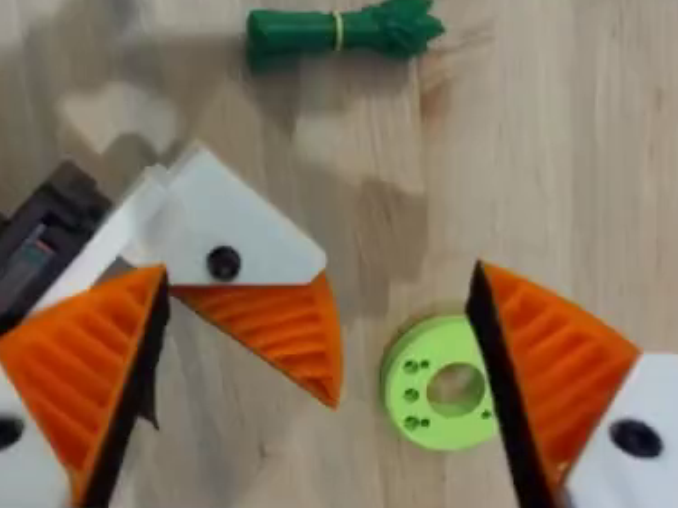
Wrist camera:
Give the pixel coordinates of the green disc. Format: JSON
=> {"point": [442, 384]}
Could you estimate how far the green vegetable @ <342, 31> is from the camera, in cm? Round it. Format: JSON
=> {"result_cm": 34}
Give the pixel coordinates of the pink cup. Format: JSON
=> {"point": null}
